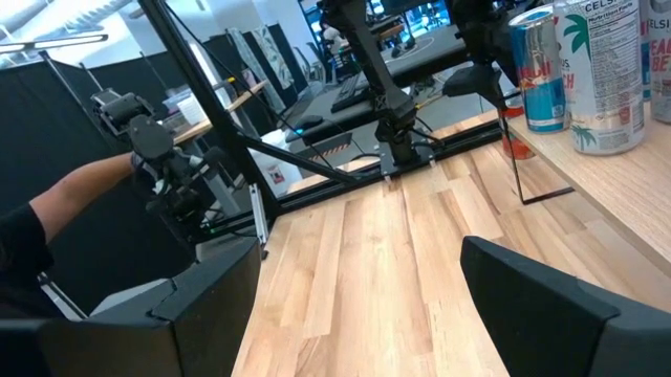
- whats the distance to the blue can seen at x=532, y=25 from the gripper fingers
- The blue can seen at x=532, y=25 lies roughly 36.4 cm from the fingertips.
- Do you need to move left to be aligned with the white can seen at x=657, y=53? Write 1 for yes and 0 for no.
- 0
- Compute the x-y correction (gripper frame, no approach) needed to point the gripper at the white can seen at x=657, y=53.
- Aligning the claw with the white can seen at x=657, y=53 in gripper coordinates takes 28.3 cm to the right and 6.5 cm up.
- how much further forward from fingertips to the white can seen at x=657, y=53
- Depth-wise, along the approach, the white can seen at x=657, y=53 lies in front of the fingers by 23.2 cm.
